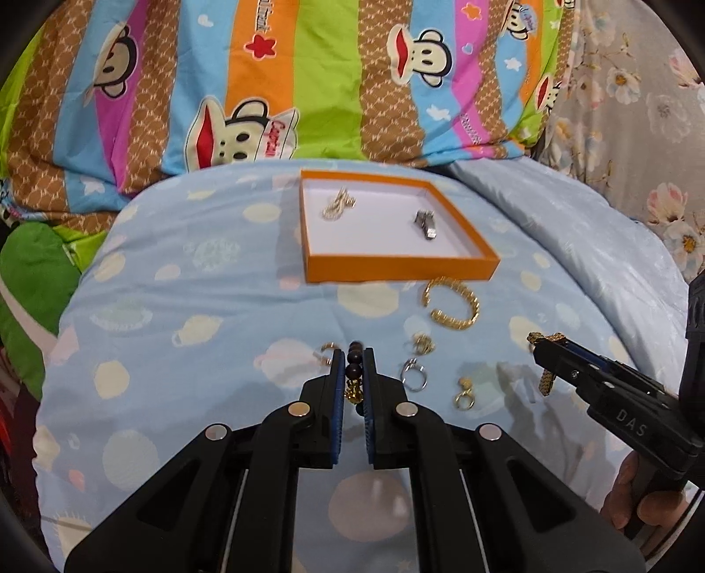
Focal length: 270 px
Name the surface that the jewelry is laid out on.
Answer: Light blue fabric with pale spots
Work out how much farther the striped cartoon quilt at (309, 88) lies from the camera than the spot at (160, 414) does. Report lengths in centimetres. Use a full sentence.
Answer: The distance from the camera to the striped cartoon quilt at (309, 88) minus the distance to the spot at (160, 414) comes out to 29.5 centimetres.
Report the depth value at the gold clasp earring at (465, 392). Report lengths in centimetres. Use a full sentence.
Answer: The gold clasp earring at (465, 392) sits 18.0 centimetres from the camera.
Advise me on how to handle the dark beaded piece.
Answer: Grip it gently so the beads aren't crushed or pulled loose.
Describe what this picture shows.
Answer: A black gripper holds a piece with dark beads among scattered jewelry and a shallow box with more pieces in it, while a second gripper at the right holds a gold-coloured item.
